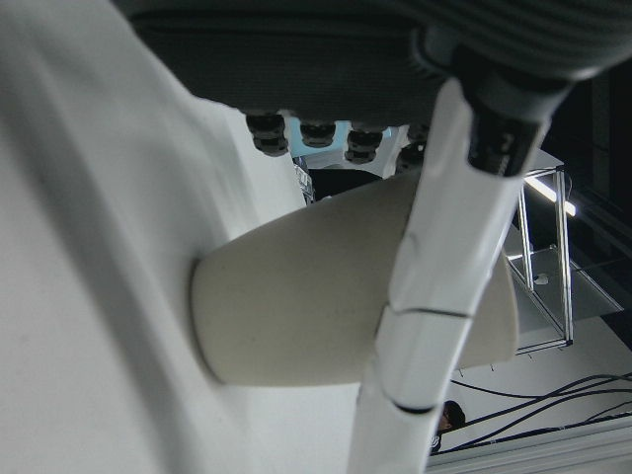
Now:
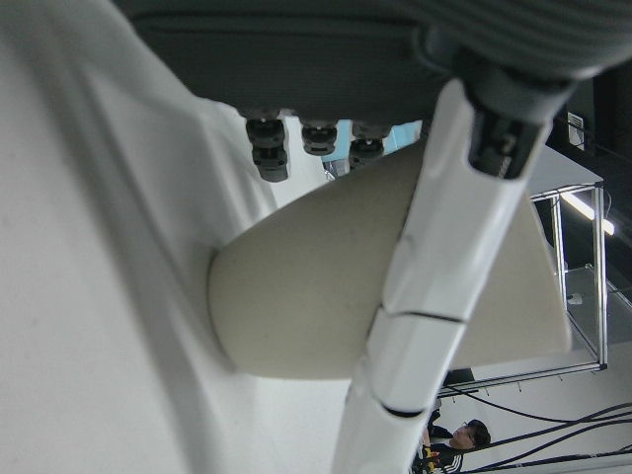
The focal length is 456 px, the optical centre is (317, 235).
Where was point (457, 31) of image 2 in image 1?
on the gripper
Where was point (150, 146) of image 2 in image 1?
[122, 160]
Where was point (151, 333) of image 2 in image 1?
[133, 349]
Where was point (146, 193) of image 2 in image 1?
[121, 208]
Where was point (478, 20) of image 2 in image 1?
on the gripper
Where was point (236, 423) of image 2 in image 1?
[221, 429]
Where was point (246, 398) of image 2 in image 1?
[229, 403]
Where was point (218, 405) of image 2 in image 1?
[203, 413]
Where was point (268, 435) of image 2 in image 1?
[252, 438]
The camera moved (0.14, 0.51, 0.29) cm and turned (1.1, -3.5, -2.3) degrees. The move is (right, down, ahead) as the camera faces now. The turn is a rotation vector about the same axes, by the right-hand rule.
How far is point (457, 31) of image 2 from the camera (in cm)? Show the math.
In image 1: it moves with the camera, so can't triangulate
Depth by eye ≈ 7.5 cm
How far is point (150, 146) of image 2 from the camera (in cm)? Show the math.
In image 1: (122, 160)
Lens distortion: small
With the camera's turn undone = (122, 160) rotated by (-1.1, 3.5, 2.3) degrees = (158, 164)
Parallax in y = 164 − 146 = 18 px
Pixels from centre = 164 − 235 = -71 px
Depth = (focal length × move down − pixels from centre × move ahead) / parallax = (456 × 0.51 − (-71) × 0.29) / 18 = (232.56 − (-20.59)) / 18 = 253.15 / 18 = 14.1 cm
